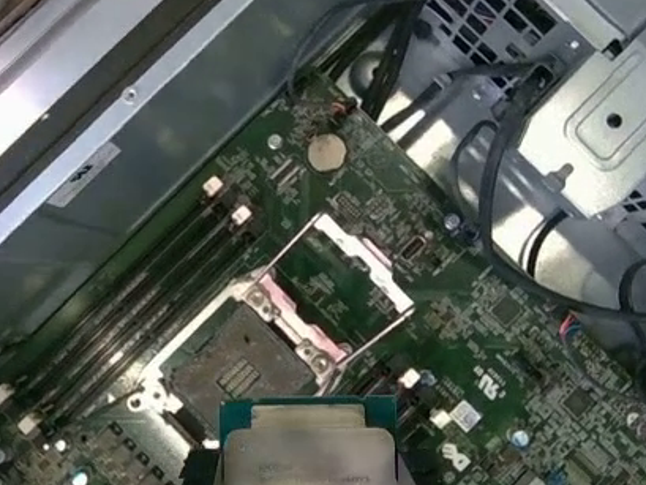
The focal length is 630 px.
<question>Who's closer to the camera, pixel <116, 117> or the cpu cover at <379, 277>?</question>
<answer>pixel <116, 117></answer>
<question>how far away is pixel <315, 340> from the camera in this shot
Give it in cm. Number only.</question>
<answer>31.4</answer>
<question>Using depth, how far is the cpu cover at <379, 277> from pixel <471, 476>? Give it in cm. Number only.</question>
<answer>11.0</answer>
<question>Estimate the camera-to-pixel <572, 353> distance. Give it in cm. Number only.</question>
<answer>32.9</answer>
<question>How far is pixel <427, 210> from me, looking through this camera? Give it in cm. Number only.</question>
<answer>33.0</answer>
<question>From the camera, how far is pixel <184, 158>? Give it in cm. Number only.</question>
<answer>29.4</answer>
